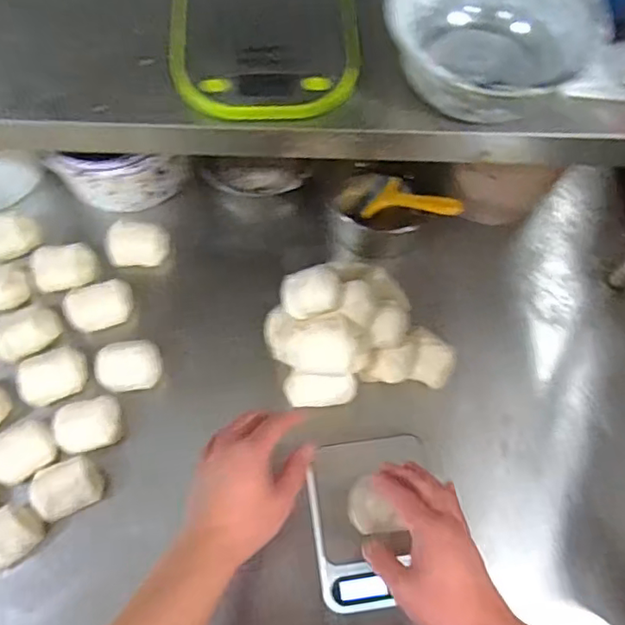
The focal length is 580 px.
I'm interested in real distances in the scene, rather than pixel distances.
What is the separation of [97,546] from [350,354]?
1.165 feet

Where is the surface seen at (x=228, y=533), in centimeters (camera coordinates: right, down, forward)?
(-6.5, 17.0, 44.0)

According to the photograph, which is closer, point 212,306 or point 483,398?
point 212,306

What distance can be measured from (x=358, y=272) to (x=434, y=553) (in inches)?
13.55

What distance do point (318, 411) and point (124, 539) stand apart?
0.264m

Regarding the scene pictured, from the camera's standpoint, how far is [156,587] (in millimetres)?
396

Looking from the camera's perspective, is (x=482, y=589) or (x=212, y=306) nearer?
(x=482, y=589)

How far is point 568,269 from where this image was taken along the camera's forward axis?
0.800 metres

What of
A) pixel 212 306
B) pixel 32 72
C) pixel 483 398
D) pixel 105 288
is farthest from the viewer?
pixel 483 398

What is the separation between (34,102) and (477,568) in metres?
0.605

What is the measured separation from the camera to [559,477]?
1.012 meters

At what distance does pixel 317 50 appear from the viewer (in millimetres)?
678

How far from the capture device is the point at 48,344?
0.721 meters

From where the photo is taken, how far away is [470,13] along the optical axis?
501mm

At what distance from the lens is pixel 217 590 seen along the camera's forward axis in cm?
41.5

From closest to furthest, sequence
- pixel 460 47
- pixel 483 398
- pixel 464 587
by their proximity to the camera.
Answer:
pixel 464 587
pixel 460 47
pixel 483 398

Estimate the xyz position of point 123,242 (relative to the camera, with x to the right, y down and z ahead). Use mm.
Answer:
(-246, -91, 756)

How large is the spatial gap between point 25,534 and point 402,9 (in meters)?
0.630

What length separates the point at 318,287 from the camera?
65.2 cm

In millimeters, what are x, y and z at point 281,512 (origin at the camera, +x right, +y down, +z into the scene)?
(-26, 168, 479)

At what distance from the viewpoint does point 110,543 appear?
2.123ft

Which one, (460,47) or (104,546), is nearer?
(460,47)

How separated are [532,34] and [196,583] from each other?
523mm
